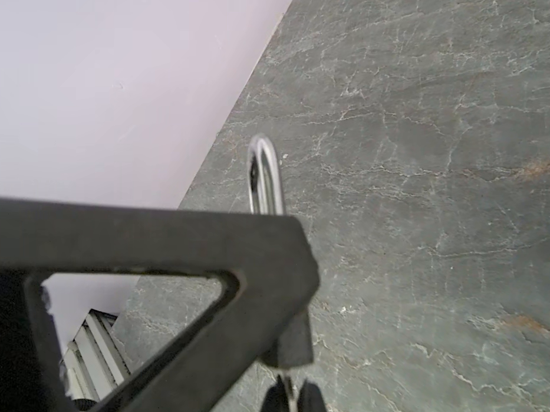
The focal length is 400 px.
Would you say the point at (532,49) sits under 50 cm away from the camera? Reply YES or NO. YES.
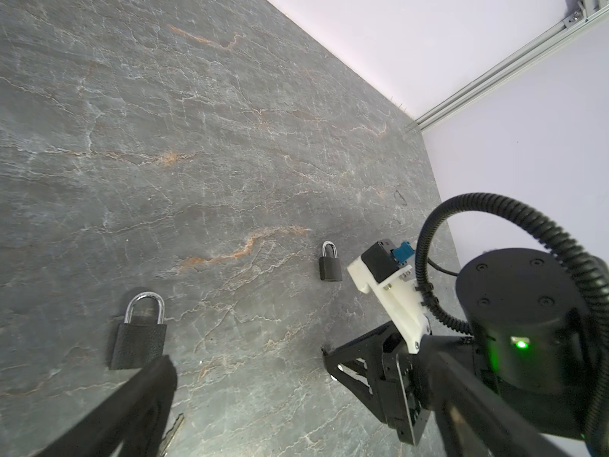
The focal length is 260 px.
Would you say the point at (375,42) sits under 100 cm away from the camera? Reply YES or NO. YES.
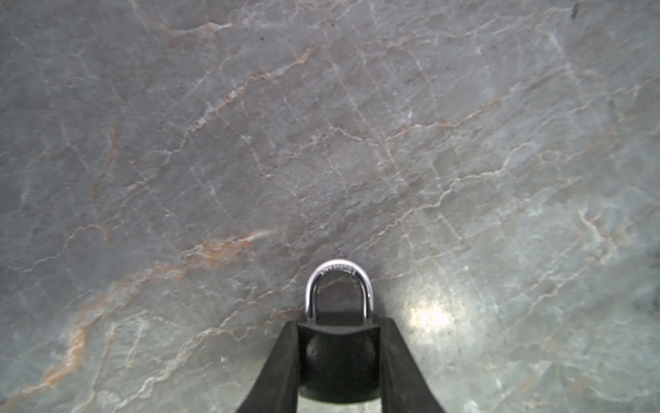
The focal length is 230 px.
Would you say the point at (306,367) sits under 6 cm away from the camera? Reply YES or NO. NO.
